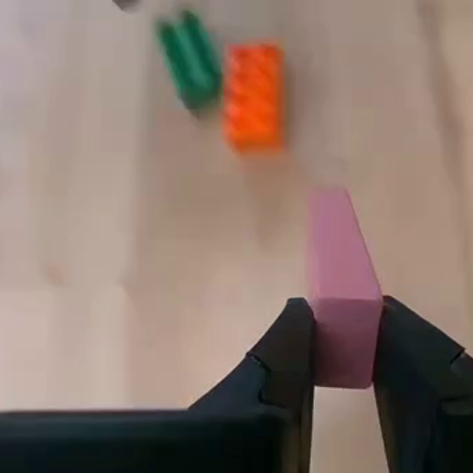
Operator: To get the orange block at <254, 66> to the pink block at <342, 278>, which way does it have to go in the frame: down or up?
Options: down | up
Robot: down
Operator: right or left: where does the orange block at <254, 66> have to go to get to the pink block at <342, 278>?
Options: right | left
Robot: right
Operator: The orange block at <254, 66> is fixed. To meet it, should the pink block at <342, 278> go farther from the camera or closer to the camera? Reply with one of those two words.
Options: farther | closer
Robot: farther
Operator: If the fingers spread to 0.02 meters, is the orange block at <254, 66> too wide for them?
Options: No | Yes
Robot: Yes
